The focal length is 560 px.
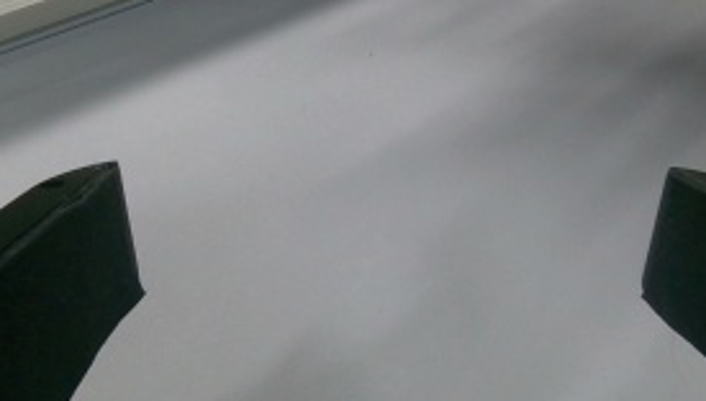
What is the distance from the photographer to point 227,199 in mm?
170

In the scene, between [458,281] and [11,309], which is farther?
[458,281]

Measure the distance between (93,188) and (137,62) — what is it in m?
0.138

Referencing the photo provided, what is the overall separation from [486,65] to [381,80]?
4.6 cm

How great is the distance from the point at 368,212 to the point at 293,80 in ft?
0.216

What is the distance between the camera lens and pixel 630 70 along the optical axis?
0.233 metres

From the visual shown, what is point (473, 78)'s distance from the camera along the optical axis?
219mm

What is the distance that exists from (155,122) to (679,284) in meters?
0.159

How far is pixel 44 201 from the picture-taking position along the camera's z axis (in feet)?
0.254

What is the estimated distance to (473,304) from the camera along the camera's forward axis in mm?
155

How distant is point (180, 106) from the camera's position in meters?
0.193

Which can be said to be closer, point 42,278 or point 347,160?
point 42,278

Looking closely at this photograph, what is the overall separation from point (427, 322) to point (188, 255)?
68mm

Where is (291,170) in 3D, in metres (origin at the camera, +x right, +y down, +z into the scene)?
(-0.020, -0.010, 0.179)

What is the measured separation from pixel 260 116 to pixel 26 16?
9.3 cm

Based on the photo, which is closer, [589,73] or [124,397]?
[124,397]

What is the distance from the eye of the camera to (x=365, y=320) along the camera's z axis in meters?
0.148

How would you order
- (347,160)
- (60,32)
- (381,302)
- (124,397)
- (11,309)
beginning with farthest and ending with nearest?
(60,32), (347,160), (381,302), (124,397), (11,309)

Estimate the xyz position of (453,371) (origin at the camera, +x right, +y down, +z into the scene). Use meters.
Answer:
(0.025, 0.043, 0.142)

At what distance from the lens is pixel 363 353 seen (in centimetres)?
14.2

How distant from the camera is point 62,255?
74mm

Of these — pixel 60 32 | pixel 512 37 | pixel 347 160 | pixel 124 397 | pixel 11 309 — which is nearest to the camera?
pixel 11 309

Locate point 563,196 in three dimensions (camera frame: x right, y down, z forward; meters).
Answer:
(0.070, -0.001, 0.184)
